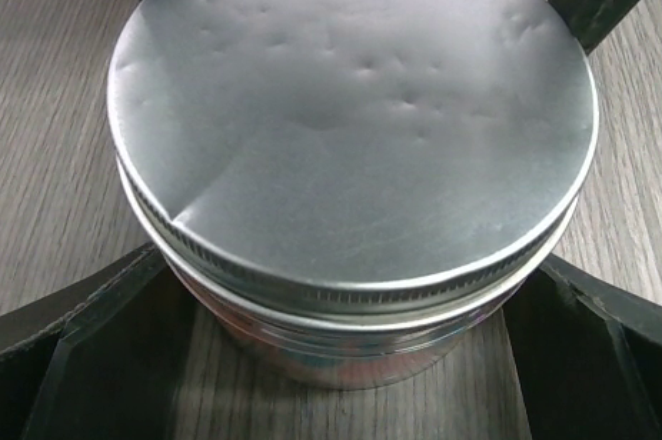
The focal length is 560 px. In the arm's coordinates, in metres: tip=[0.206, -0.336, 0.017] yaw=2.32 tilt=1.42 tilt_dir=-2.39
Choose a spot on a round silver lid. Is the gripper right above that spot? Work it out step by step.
Round silver lid: at (355, 113)
Spot straight below the gripper: (349, 245)
Gap right in the image ≈ 0.002 m
Gap up in the image ≈ -0.008 m (measured parallel to the ground, though from here the point appears above the landing spot)
Image right, in the arm's axes = (cos(yaw), sin(yaw)) = (cos(2.32), sin(2.32)) = (-0.681, 0.732)
Image up, in the arm's axes = (-sin(yaw), cos(yaw)) = (-0.732, -0.681)
Move = gap right · image right + gap up · image up = 0.002 · (-0.681, 0.732) + (-0.008) · (-0.732, -0.681) = (0.004, 0.007) m
Goal = tip + move = (0.206, -0.336) + (0.004, 0.007) = (0.210, -0.329) m
Length of the move = √(0.004² + 0.007²) = 0.008 m
Lined up (within 0.02 m)? 0.008 < 0.02, so yes
